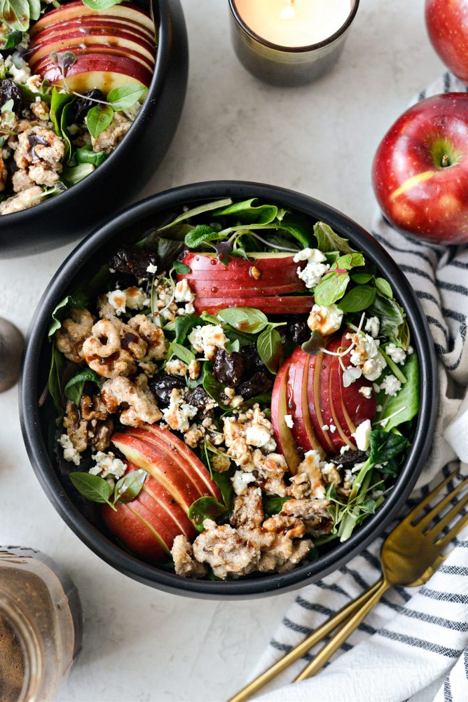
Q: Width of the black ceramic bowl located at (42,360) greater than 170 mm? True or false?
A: True.
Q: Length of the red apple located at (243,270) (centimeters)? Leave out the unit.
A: 7.4
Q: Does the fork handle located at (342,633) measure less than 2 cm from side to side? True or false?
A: True.
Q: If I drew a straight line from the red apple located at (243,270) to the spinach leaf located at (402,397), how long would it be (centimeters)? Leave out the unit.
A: 12.6
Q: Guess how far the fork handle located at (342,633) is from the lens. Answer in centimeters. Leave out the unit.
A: 70.5
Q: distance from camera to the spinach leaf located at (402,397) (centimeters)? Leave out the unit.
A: 65.6
